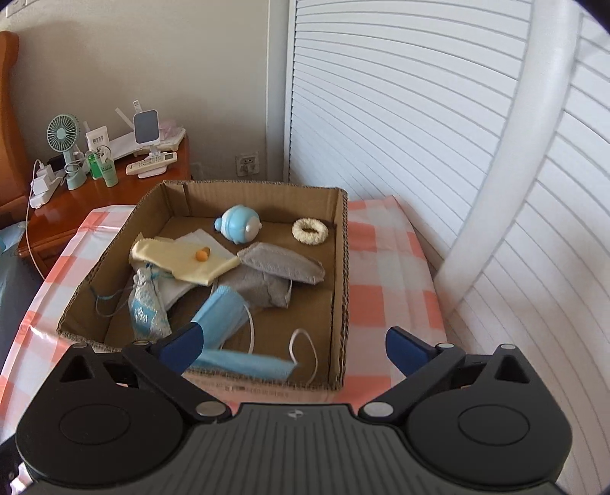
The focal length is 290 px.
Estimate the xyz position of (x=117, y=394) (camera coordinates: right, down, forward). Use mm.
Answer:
(-46, 35, 57)

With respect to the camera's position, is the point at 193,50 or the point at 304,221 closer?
the point at 304,221

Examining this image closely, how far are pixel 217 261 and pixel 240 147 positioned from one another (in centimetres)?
73.9

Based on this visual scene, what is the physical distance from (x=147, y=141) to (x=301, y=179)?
0.479 meters

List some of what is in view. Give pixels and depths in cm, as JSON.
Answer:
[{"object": "checked table", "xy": [385, 273], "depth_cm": 33.3}]

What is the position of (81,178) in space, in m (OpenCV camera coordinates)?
(-0.576, -0.220, 0.572)

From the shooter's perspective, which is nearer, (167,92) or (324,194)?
(324,194)

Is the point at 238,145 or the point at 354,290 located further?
the point at 238,145

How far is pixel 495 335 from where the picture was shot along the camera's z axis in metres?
0.255

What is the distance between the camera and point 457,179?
0.308 m

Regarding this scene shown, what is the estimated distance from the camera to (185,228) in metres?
0.365

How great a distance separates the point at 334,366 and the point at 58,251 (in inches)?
25.02

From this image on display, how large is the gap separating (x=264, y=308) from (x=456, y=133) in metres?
0.307

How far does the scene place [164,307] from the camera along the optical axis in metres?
0.242

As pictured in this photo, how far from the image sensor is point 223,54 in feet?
2.149

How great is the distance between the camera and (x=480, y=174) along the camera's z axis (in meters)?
0.271

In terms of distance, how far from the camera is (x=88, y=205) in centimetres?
51.6

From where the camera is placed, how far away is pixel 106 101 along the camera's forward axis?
60.7 centimetres
